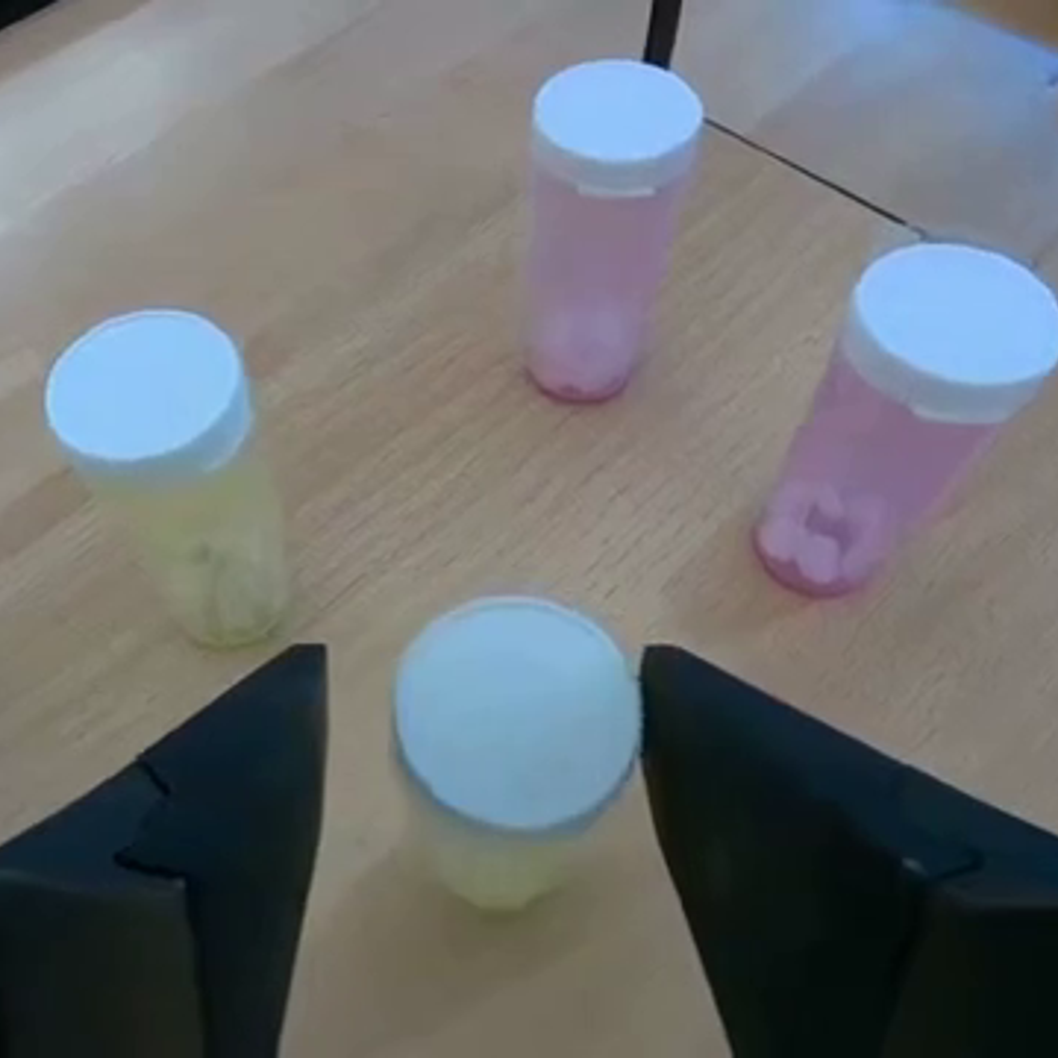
To get the pink bottle @ (950, 351) sliding away from the white cap @ (615, 107), which side of it do I hit, right or left, camera view? left
If a scanner moves across this frame left to right, which of the pink bottle @ (950, 351) or the white cap @ (615, 107) gets scanned earlier? the white cap
In a y-up frame laid over the photo, is the y component of the offset vector from the white cap @ (615, 107) toward the pink bottle @ (950, 351) positive or negative? negative
